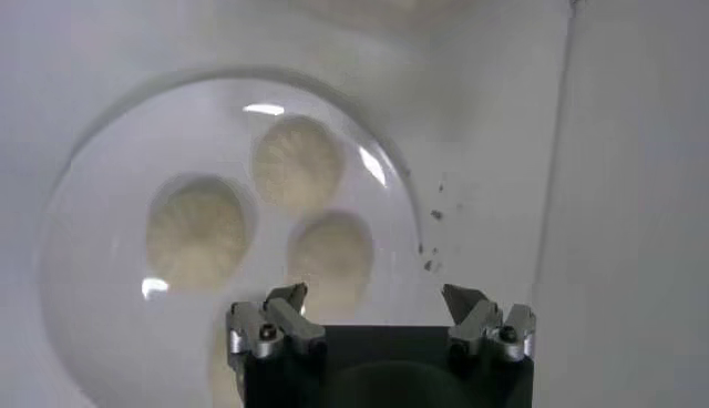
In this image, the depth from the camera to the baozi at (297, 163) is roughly 0.335 m.
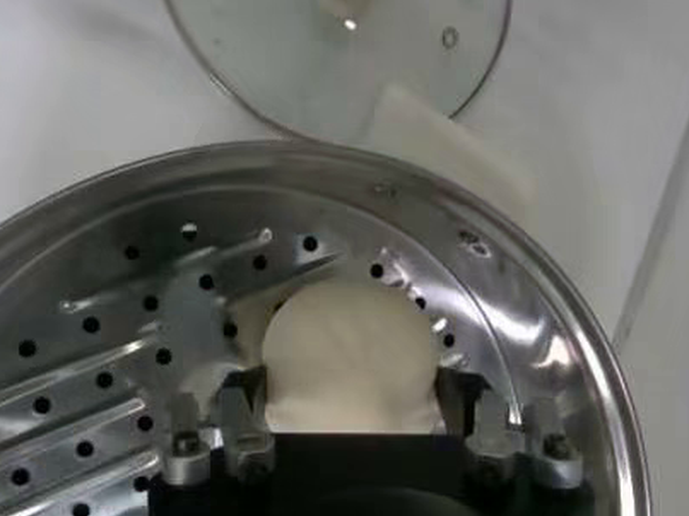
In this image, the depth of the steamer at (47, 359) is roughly 0.215 m.
